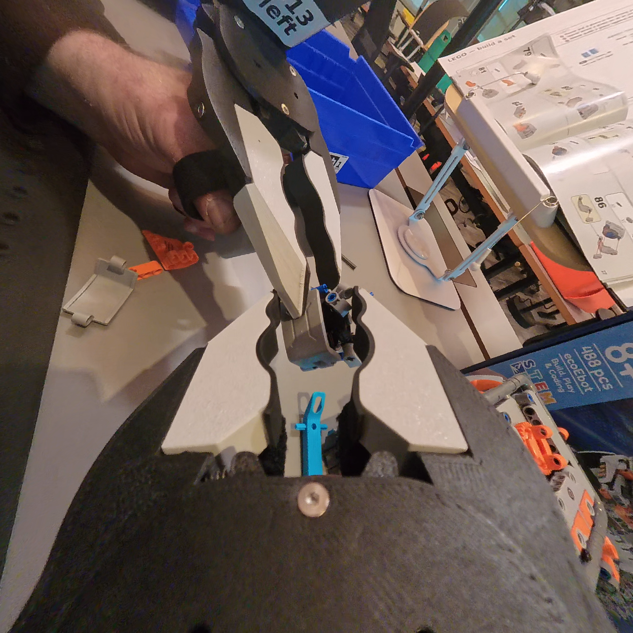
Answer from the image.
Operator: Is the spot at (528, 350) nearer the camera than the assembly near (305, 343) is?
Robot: No
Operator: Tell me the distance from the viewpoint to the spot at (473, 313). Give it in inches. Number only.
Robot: 18.7
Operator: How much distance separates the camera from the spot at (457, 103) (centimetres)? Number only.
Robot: 37.1
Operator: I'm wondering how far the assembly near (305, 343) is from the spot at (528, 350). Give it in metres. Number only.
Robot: 0.288
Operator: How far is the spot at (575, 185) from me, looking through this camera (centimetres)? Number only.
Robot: 26.9
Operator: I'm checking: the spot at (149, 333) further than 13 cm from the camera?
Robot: Yes
